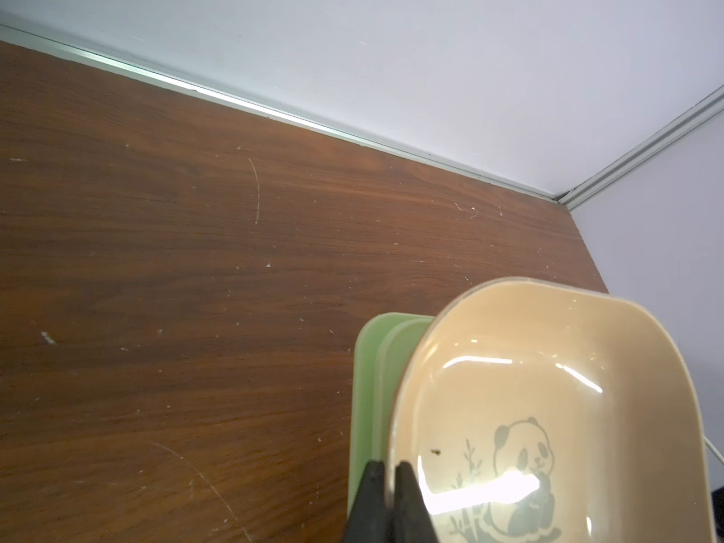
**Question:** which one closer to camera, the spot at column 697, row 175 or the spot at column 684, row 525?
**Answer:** the spot at column 684, row 525

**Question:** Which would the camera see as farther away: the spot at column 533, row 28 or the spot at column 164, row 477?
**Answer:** the spot at column 533, row 28

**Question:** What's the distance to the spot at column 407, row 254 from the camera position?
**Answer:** ~14.5 inches

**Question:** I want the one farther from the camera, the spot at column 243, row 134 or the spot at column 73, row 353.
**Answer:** the spot at column 243, row 134

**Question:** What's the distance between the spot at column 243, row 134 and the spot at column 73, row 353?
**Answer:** ~8.9 inches

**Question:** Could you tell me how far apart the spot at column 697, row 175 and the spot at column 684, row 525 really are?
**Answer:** ~27.4 inches

